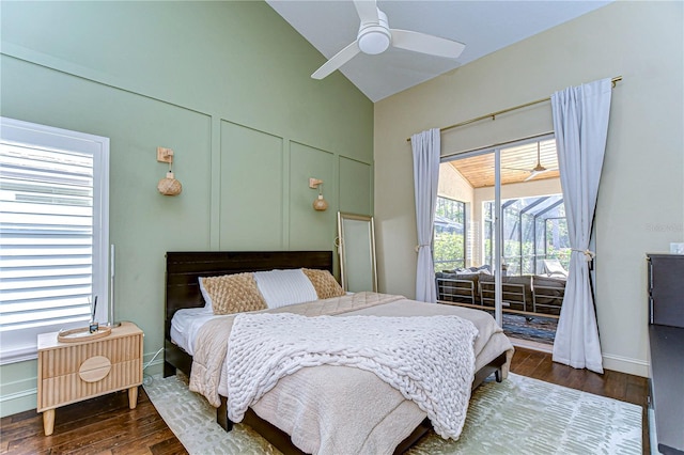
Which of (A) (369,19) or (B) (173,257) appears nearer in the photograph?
(A) (369,19)

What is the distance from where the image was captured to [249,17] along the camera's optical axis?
367 centimetres

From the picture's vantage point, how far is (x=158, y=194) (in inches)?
117

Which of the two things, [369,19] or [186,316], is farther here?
[186,316]

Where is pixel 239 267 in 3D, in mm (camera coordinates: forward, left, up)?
(3416, 1072, -421)

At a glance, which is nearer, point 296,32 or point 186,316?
point 186,316

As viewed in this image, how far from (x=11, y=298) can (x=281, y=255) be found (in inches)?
87.6

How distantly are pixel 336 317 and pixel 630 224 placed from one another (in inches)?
113

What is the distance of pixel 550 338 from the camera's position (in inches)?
144

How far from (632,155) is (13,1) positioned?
5170 mm

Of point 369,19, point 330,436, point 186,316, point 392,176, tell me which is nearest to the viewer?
point 330,436

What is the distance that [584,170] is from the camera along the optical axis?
3.18 metres

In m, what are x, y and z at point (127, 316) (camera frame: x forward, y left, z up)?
(2.77, 1.83, -0.76)

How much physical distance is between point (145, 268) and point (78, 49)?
6.01 ft

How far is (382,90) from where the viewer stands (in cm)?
498

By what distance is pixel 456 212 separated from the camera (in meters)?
4.41

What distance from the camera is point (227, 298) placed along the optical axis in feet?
9.29

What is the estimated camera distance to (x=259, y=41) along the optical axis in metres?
3.77

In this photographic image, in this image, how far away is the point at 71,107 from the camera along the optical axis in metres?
2.54

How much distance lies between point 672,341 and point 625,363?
1243 mm

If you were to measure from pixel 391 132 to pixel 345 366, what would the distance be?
4191 mm

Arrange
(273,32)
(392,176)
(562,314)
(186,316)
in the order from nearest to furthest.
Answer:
(186,316)
(562,314)
(273,32)
(392,176)

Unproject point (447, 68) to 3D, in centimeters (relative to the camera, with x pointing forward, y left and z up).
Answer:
(429, -139, 209)
